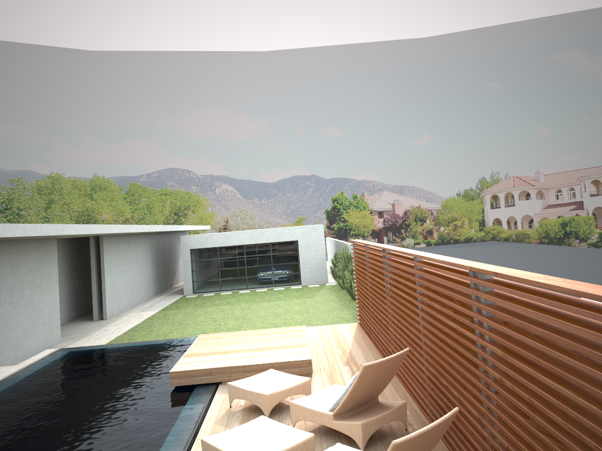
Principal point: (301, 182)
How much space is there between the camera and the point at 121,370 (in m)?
8.58

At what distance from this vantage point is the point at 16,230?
388 inches

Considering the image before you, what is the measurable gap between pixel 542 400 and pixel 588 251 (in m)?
37.3

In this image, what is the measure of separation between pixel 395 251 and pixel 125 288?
16732 millimetres

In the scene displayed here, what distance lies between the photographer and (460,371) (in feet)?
13.8

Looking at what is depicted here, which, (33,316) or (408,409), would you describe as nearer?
(408,409)

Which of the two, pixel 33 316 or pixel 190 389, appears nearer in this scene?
pixel 190 389

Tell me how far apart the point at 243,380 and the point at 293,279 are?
1835 cm

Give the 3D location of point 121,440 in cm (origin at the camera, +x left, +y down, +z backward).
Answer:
(193, 278, -557)

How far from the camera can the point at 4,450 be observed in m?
5.57

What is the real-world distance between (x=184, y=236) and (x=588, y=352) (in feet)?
76.6

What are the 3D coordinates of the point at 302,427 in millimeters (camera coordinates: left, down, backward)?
(-16, 2606, -5513)

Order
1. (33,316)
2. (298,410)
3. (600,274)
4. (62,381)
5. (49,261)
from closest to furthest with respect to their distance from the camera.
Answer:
(298,410) → (62,381) → (33,316) → (49,261) → (600,274)

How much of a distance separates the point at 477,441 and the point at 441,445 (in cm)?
93

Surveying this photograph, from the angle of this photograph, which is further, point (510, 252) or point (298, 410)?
point (510, 252)

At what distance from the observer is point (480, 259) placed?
1386 inches

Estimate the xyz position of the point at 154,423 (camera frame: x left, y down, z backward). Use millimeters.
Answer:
(1691, 2795, -6014)

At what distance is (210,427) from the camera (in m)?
5.73

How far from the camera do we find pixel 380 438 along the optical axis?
5.09 meters

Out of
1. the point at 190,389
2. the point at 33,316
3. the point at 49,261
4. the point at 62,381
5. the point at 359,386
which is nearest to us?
the point at 359,386

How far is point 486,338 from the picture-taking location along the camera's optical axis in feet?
12.0

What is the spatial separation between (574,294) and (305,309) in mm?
15310

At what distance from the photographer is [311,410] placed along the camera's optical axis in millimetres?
5241
